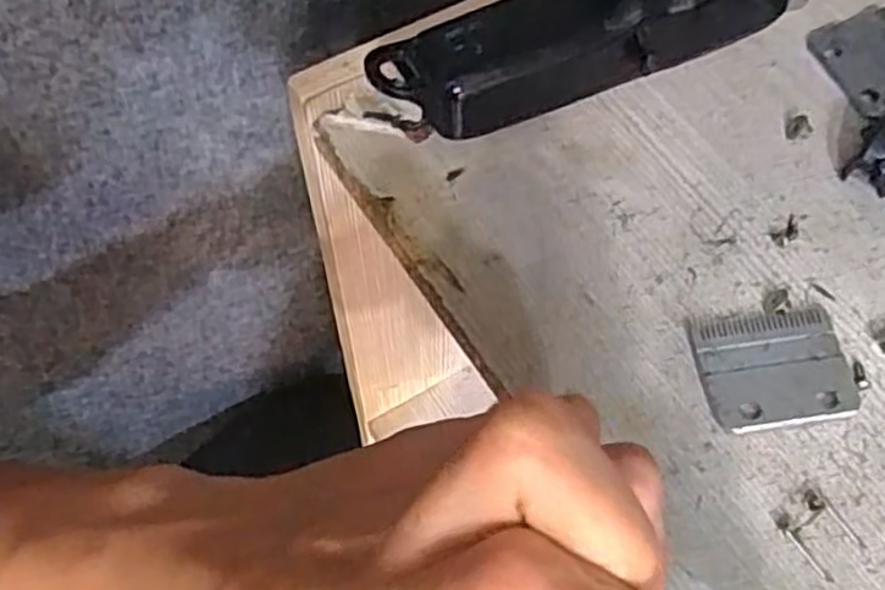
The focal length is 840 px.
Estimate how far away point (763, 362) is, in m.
0.264
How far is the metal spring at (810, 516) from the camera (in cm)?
24.4
